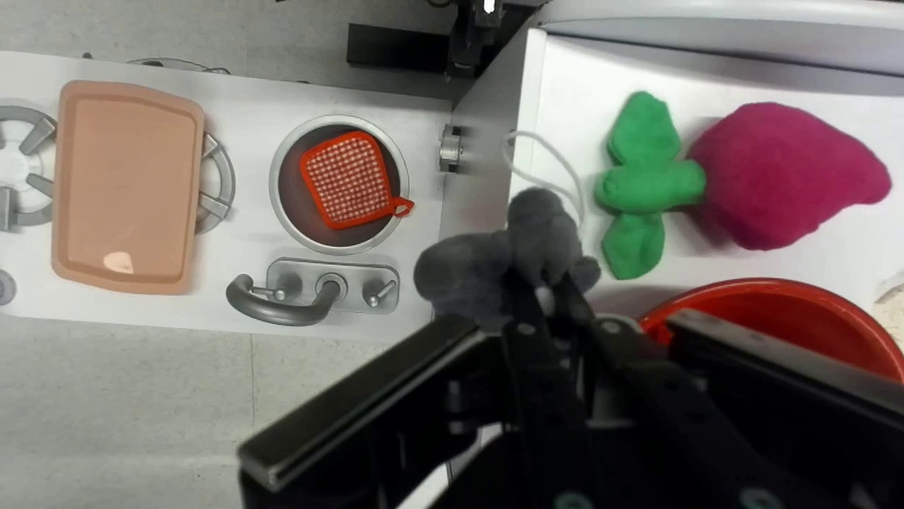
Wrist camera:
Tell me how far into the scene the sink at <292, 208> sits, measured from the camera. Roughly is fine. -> The camera is 24 inches from the sink at <292, 208>.
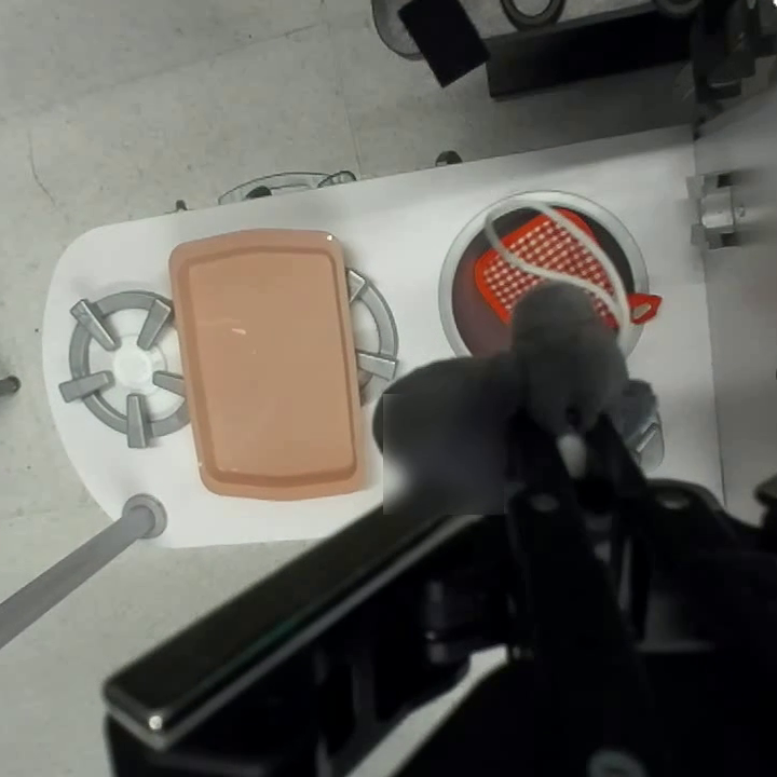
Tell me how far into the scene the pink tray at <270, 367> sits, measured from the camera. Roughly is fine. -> The camera is 26 inches from the pink tray at <270, 367>.
